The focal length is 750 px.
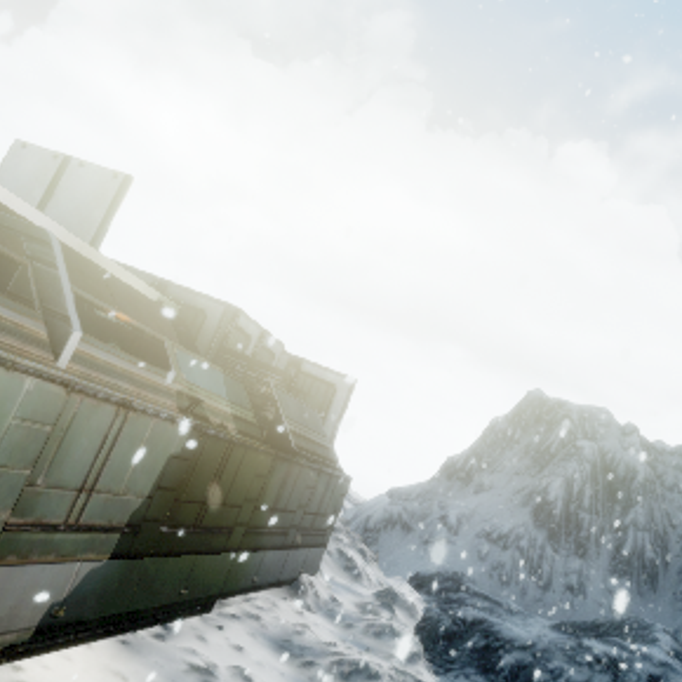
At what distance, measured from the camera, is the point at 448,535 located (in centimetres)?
3516

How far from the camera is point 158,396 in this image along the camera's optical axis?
10364 mm

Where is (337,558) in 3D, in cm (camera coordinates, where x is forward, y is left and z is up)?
(2613, 19, -670)

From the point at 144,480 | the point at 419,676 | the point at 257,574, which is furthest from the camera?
the point at 419,676

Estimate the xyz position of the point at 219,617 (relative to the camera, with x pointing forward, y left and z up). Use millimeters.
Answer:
(14255, 2155, -4638)

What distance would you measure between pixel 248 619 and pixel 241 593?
2.28ft

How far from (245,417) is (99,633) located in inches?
183

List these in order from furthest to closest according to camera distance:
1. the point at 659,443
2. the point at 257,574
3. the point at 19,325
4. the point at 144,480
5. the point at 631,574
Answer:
the point at 659,443 → the point at 631,574 → the point at 257,574 → the point at 144,480 → the point at 19,325

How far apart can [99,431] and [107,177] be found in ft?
32.6

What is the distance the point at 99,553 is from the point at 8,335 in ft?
11.6

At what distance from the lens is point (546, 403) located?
1631 inches

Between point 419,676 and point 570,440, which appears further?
point 570,440

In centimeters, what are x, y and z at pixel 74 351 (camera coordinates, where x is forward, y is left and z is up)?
(838, 296, -6)

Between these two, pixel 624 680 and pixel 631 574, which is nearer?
pixel 624 680

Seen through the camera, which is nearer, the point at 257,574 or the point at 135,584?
the point at 135,584

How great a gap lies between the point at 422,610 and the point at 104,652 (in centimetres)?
1769

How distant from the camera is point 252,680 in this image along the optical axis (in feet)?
39.4

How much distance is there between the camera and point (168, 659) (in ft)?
36.3

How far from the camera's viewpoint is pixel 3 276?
1417 cm

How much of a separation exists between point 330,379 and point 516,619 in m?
13.4

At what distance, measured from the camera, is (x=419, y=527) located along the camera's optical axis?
35.7 meters

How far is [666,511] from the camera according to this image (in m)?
37.2

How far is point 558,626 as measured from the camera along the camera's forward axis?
27495mm
